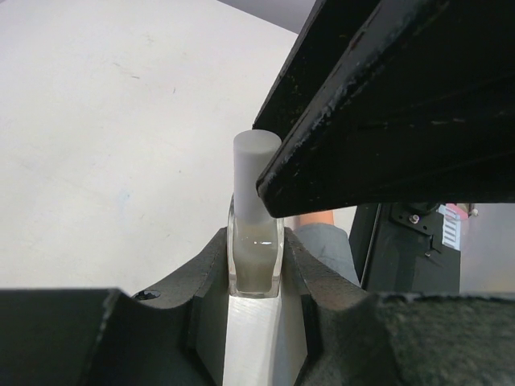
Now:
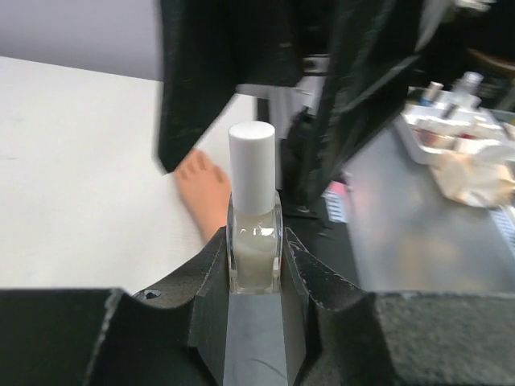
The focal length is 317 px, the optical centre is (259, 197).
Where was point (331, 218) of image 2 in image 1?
[444, 241]
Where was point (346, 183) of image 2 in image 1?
[471, 206]
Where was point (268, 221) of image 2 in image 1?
moved
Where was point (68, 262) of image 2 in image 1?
[161, 197]
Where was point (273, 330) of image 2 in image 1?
hidden
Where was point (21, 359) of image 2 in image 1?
on the gripper
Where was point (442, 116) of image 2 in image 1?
out of view
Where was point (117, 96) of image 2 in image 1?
[247, 38]
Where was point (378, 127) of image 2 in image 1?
moved
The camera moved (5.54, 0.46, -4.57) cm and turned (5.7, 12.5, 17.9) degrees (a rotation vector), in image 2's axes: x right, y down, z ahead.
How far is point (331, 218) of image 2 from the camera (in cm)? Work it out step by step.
Same point in image 1: (444, 241)
Lens distortion: small
With the camera's turn undone = (444, 241) rotated by (-5.7, -12.5, -17.9) degrees = (371, 223)
Shift in x = 371 - 331 = 40 px
Pixels from centre = 371 - 259 = 112 px
Depth = (focal length * move right - pixels from centre * move ahead) / shift = (317 * 5.54 - 112 * (-4.57)) / 40 = (1756.18 - (-511.84)) / 40 = 2268.02 / 40 = 56.7 cm
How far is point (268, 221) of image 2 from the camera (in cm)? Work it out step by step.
Same point in image 1: it moved, so can't triangulate
Estimated depth: about 11.9 cm
